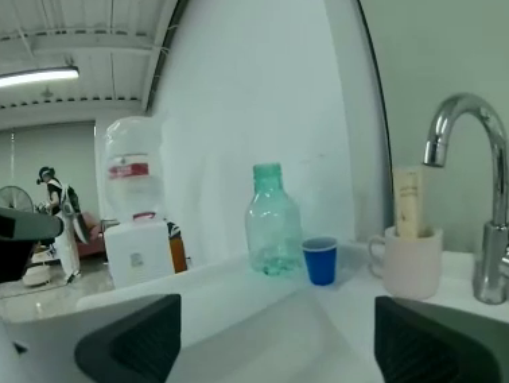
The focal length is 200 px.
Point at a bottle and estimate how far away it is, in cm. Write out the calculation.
Location: (274, 232)
Edge pixels: (245, 221), (299, 216)
Apparent span = sqrt((299 - 245)^2 + (221 - 216)^2) = 54 px
Physical span: about 12.0 cm
Distance = focal length * physical span / apparent span = 200 * 12.0 / 54 = 44.4 cm
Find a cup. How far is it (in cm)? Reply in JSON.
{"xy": [408, 267], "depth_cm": 24.9}
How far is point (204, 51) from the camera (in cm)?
103.5
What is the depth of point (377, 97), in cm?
47.9
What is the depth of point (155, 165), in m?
0.896
